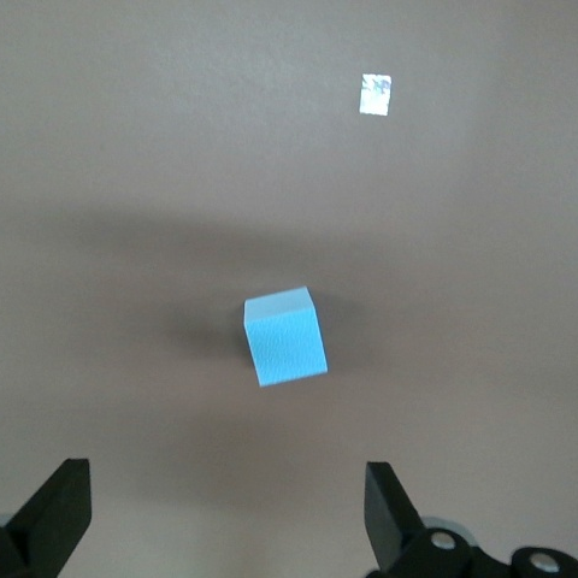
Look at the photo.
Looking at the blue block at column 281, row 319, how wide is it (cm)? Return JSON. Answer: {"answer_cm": 6.0}
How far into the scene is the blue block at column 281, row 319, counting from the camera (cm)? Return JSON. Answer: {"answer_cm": 38.5}
